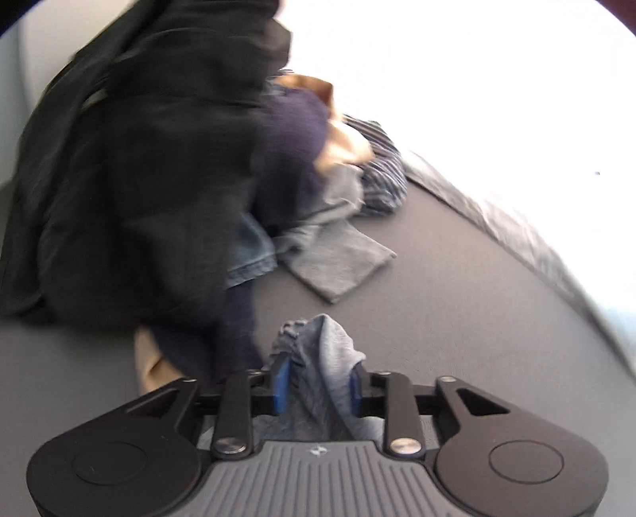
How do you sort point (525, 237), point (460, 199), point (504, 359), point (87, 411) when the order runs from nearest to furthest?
point (87, 411)
point (504, 359)
point (525, 237)
point (460, 199)

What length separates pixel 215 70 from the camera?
0.153 metres

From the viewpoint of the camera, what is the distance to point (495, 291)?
294mm

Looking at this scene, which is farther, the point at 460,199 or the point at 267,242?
the point at 460,199

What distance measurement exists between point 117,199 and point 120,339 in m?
0.130

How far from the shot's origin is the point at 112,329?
23.3cm

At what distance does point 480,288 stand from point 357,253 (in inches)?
5.78

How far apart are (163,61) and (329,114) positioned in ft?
1.078

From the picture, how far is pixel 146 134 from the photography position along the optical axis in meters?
0.152

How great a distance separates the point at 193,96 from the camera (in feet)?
0.513

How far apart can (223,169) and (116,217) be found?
0.095m

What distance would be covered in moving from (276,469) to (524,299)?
34.9 centimetres

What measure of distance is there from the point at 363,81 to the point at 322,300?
423mm

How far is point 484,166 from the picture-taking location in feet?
1.213

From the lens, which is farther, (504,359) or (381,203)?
(381,203)

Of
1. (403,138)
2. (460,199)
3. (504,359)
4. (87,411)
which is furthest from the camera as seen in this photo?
(403,138)

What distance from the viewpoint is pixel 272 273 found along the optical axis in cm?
28.9

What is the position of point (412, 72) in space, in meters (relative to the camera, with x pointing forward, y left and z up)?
(0.352, -0.152, 0.337)

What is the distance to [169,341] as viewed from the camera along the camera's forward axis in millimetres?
207

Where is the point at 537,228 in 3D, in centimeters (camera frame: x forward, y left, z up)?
(33.4, -32.3, 8.7)

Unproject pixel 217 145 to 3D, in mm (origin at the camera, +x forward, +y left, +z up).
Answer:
(176, 67, 97)

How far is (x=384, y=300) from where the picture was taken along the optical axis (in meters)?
0.278
